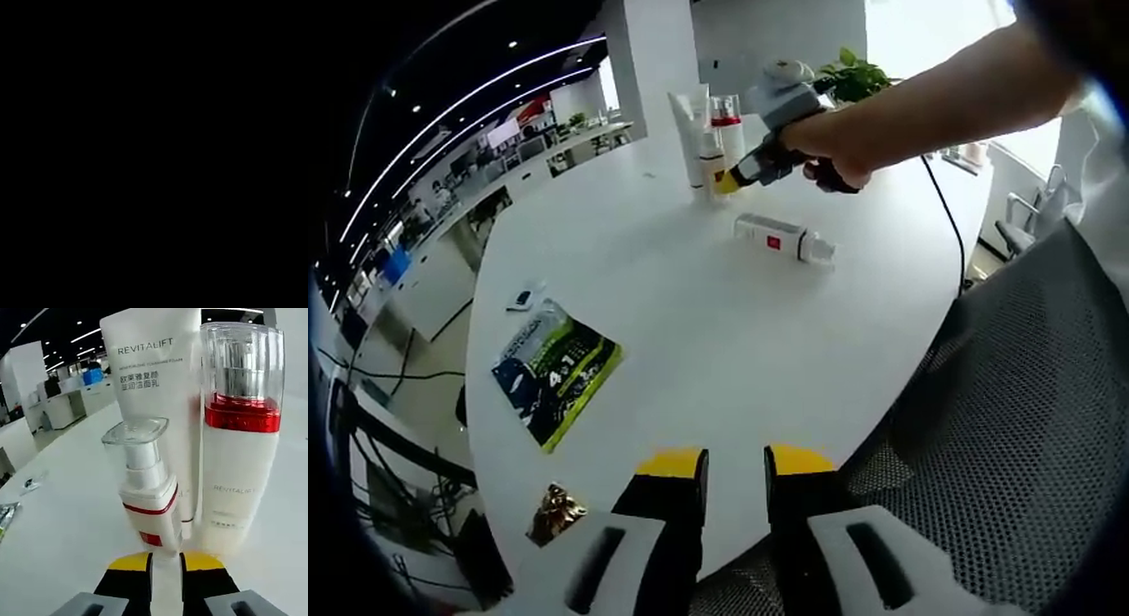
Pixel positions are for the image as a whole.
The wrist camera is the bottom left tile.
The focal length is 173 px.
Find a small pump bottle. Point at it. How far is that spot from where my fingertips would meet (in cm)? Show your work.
Where the fingertips would meet: pixel (180, 547), depth: about 12.8 cm
Small pump bottle: pixel (148, 502), depth: about 8.6 cm
Ahead = object depth - fingertip depth = 8.6 - 12.8 = -4.2 cm
Right of the fingertips: about -2.0 cm
Down from the fingertips: about -4.3 cm
Total distance = sqrt(ahead^2 + right^2 + down^2) = sqrt((-4.2)^2 + (-2.0)^2 + (-4.3)^2) = 6.3 cm
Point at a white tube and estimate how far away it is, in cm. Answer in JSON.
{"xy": [158, 383], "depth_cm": 7.9}
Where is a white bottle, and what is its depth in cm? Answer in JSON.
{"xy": [240, 440], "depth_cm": 7.1}
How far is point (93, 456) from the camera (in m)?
0.318
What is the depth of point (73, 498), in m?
0.226
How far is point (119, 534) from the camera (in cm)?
17.1
